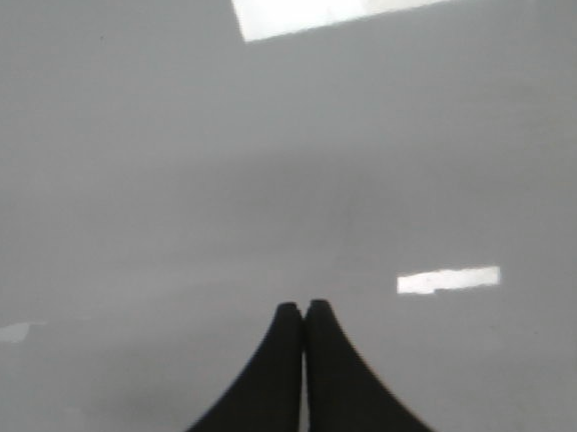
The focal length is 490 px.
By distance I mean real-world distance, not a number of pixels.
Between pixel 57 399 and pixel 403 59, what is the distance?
7.09 inches

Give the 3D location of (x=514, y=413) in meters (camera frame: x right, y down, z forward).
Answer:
(0.076, 0.067, 0.167)

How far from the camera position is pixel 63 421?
0.624 feet

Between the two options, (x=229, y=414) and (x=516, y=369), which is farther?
(x=516, y=369)

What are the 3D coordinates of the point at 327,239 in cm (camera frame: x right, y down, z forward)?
(1.4, 0.9, 17.8)

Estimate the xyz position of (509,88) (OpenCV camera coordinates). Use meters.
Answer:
(0.077, -0.045, 0.169)

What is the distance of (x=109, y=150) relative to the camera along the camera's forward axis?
19.1cm

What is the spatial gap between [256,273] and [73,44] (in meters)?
0.11

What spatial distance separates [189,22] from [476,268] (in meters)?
0.14

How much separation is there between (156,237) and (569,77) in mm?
158

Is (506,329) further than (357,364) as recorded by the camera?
Yes

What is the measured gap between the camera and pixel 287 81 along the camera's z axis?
0.18m

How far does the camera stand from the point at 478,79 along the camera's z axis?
0.17m

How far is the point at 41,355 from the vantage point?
0.19 metres

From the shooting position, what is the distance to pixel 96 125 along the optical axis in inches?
7.54

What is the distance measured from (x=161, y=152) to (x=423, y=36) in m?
0.10

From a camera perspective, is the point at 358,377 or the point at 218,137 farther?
the point at 218,137

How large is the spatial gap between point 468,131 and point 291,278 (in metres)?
0.08

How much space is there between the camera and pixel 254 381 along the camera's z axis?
8.1 centimetres

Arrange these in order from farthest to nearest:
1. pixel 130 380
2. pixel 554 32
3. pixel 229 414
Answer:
pixel 130 380 > pixel 554 32 > pixel 229 414

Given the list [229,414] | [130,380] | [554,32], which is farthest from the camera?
[130,380]

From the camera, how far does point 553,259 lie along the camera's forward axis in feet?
0.55

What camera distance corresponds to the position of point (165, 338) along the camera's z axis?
18.6 centimetres
